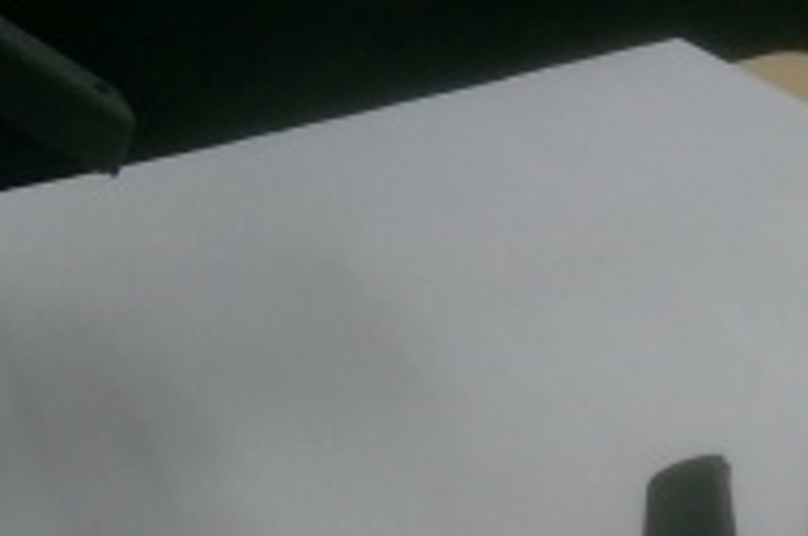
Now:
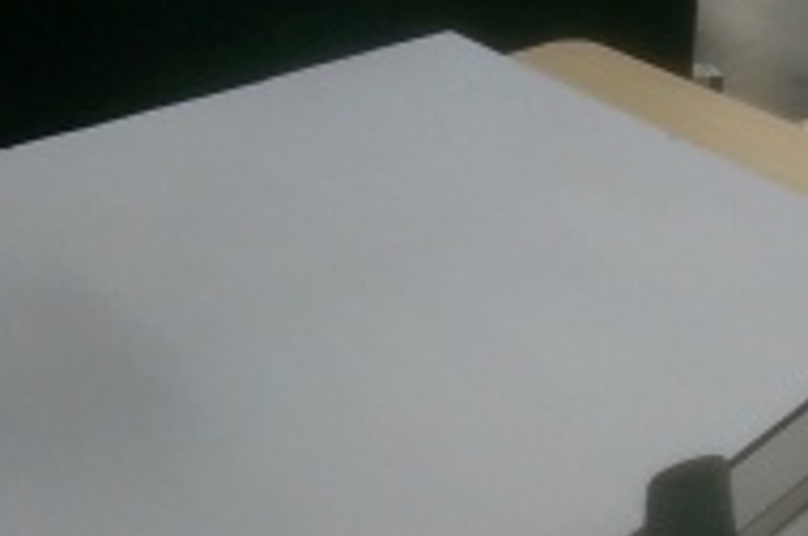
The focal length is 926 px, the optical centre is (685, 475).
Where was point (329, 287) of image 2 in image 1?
[562, 279]
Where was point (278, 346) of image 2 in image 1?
[514, 332]
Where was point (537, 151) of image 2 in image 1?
[763, 159]
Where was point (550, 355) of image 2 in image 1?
[775, 363]
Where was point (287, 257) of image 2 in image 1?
[523, 248]
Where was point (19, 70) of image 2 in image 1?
[275, 62]
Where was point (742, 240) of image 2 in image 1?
out of view
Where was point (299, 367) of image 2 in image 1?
[533, 355]
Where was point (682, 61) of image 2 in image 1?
out of view
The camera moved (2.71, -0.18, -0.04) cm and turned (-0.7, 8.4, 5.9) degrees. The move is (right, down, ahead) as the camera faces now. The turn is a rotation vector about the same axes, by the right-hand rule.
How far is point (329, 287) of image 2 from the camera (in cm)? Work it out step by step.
In image 1: (562, 279)
Lens distortion: small
Corrected for the turn = (562, 279) rotated by (0.7, -8.4, -5.9) degrees = (399, 282)
Parallax in x = 399 - 329 = 70 px
Pixels from centre = 399 - 685 = -286 px
Depth = (focal length * move right - pixels from centre * move ahead) / parallax = (926 * 2.71 - (-286) * (-0.04)) / 70 = (2509.46 - 11.44) / 70 = 2498.02 / 70 = 35.7 cm
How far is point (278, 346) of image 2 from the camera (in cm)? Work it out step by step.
In image 1: (514, 332)
Lens distortion: small
Corrected for the turn = (514, 332) rotated by (0.7, -8.4, -5.9) degrees = (353, 341)
Parallax in x = 353 - 278 = 75 px
Pixels from centre = 353 - 685 = -332 px
Depth = (focal length * move right - pixels from centre * move ahead) / parallax = (926 * 2.71 - (-332) * (-0.04)) / 75 = (2509.46 - 13.28) / 75 = 2496.18 / 75 = 33.3 cm
